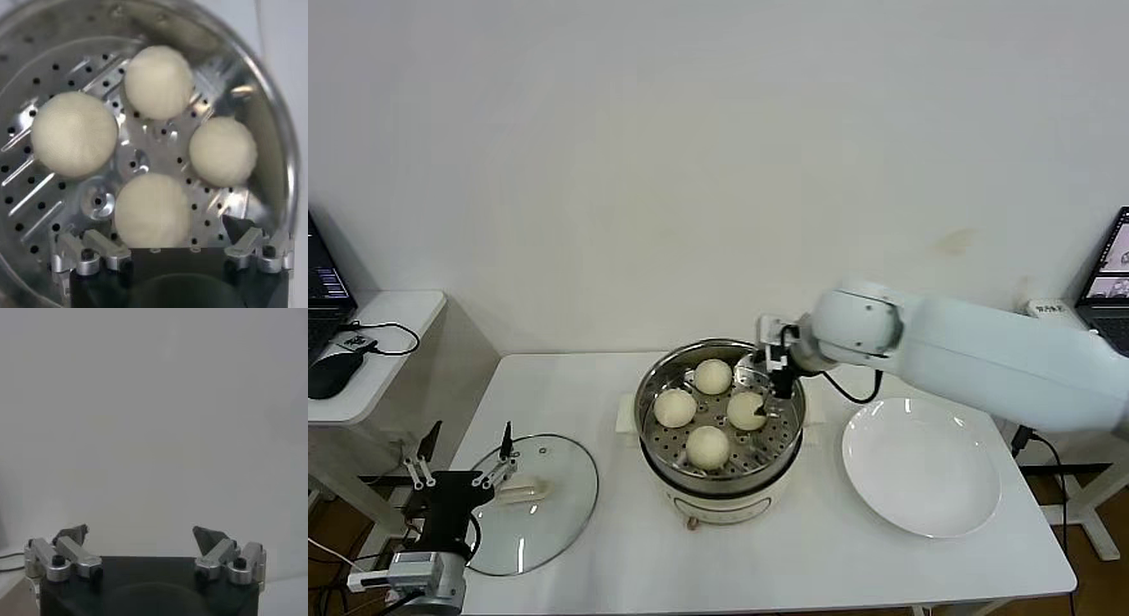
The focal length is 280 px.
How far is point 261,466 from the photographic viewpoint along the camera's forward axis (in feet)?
2.041

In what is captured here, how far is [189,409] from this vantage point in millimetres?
624

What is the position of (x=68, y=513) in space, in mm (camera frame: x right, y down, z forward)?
(-208, 124, 649)

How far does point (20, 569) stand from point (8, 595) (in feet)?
0.210

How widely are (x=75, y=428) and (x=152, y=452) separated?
0.191m

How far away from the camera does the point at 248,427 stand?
619 mm

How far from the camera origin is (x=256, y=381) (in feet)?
2.016

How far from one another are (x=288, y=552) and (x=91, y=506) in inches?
17.87

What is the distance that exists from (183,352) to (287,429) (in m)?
0.281

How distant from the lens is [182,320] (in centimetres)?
61.7

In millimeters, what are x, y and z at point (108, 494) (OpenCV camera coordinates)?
(-108, 78, 642)

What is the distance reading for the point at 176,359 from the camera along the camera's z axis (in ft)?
2.036

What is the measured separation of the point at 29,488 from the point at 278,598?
1.952 feet

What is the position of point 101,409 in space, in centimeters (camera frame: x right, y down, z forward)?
(-12.3, -12.1, 63.4)

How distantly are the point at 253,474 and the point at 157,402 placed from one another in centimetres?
26.6

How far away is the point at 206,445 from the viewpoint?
625mm

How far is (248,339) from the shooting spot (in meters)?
0.612

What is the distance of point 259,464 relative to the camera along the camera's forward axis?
2.041 feet
